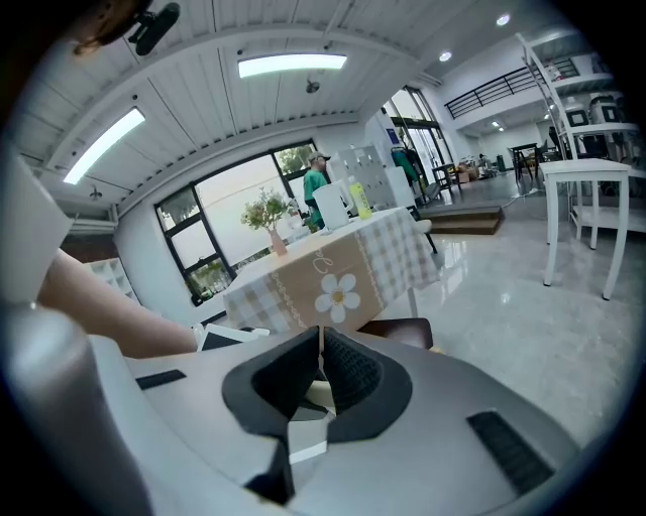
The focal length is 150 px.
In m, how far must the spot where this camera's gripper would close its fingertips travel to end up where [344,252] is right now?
0.439

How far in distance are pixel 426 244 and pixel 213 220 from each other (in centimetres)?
326.8

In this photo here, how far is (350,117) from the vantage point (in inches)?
107.26

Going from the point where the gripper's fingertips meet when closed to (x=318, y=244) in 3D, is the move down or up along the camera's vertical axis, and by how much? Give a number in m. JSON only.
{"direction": "up", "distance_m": 0.093}

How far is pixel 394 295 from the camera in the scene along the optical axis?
0.628 m

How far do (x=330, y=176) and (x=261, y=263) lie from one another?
2907 millimetres

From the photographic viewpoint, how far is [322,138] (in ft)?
8.959

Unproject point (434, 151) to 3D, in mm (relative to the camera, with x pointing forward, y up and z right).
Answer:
(3798, 3425, 3669)

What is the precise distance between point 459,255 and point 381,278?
1.457m

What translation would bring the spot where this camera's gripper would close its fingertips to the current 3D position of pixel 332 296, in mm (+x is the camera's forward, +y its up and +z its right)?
(418, -94, 39)

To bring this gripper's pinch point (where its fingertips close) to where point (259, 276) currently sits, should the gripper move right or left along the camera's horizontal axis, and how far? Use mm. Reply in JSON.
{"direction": "left", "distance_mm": 189}

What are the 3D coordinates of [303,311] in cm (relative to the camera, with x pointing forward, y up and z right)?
(49.0, -19.1, -6.8)

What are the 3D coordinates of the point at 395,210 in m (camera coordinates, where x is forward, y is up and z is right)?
(0.626, 0.199, 0.318)

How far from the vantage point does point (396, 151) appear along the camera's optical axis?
292.3cm

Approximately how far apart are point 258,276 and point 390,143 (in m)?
4.343

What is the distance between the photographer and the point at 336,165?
2.626 meters

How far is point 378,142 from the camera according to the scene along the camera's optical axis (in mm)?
3078

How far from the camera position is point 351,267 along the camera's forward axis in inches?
21.51

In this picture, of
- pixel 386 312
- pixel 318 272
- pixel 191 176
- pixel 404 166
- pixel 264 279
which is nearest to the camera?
pixel 264 279

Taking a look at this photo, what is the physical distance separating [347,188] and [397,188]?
2562 mm

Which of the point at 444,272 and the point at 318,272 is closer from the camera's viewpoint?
the point at 318,272

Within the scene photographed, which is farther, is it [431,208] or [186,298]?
[431,208]

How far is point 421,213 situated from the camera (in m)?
2.610

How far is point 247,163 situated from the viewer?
2.603 m

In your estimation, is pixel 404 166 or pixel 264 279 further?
pixel 404 166

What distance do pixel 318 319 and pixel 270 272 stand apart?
234 mm

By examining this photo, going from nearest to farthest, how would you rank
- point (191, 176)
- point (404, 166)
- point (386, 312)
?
1. point (386, 312)
2. point (191, 176)
3. point (404, 166)
